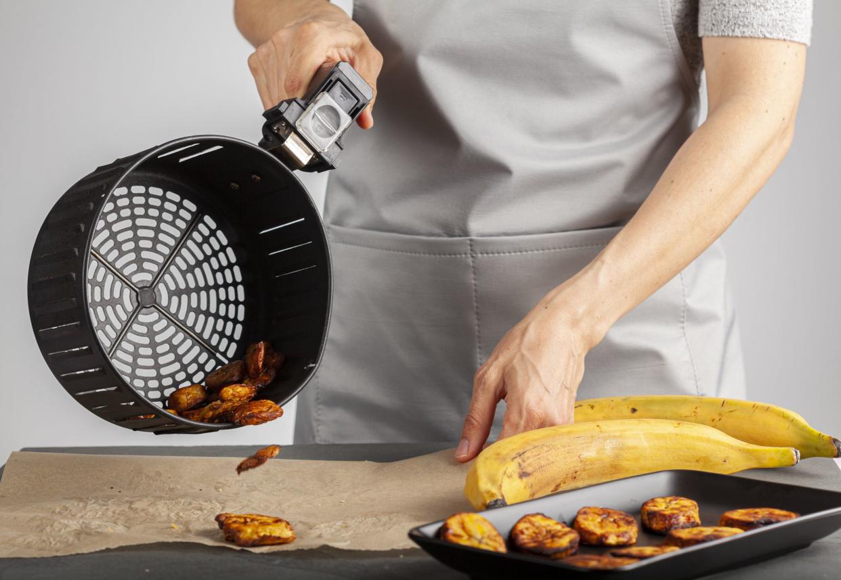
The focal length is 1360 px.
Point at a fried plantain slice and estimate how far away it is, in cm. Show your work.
Pixel: (254, 530)
Edge pixels: (216, 522), (294, 534)
Span in pixels = √((294 − 216)² + (534 − 522)²) = 79 px
Physical span ≈ 4.9 cm
Distance from the camera = focal length × physical span ÷ span in pixels = 1360 × 4.9 ÷ 79 = 84.4 cm
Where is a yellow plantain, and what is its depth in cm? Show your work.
Pixel: (605, 457)
Edge pixels: (469, 472), (795, 449)
Span in pixels = √((795 − 469)² + (472 − 449)²) = 327 px
Physical span ≈ 22.7 cm
Distance from the camera = focal length × physical span ÷ span in pixels = 1360 × 22.7 ÷ 327 = 94.4 cm
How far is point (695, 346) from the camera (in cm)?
121.7
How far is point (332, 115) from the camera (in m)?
0.987
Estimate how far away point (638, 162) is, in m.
1.195
